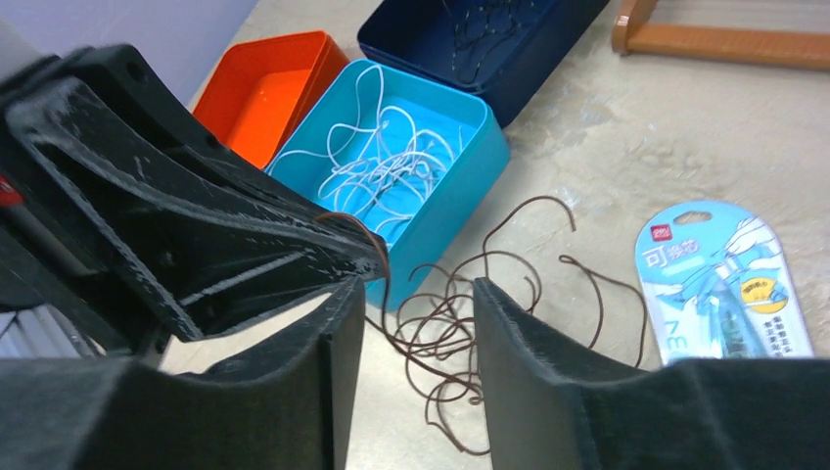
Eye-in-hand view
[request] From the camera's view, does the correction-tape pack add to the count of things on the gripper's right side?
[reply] Yes
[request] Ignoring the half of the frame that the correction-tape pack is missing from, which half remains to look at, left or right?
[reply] Right
